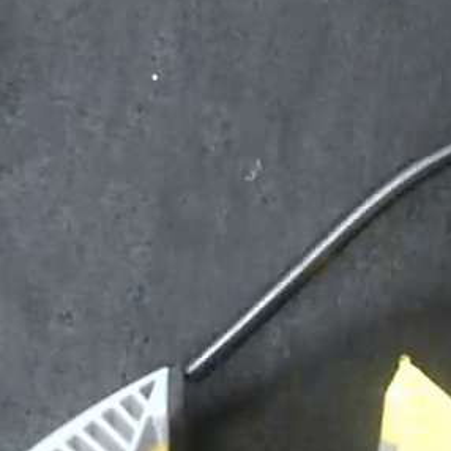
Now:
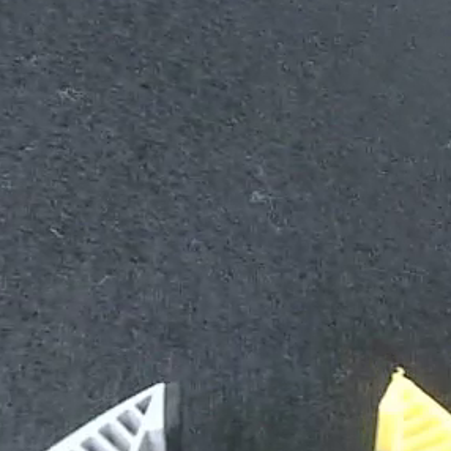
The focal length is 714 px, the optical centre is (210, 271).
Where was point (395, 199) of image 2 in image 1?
out of view
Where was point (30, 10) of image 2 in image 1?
out of view
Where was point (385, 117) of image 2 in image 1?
out of view
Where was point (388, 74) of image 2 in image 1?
out of view
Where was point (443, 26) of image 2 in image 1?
out of view
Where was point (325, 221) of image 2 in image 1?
out of view
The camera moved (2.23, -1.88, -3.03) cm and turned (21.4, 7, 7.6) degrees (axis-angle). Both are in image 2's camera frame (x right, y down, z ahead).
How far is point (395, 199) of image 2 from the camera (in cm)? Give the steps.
Match in image 1: out of view, so can't triangulate
Depth by eye ≈ 22.6 cm
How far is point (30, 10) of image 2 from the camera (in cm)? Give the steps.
Match in image 1: out of view, so can't triangulate
Depth by eye ≈ 22.9 cm
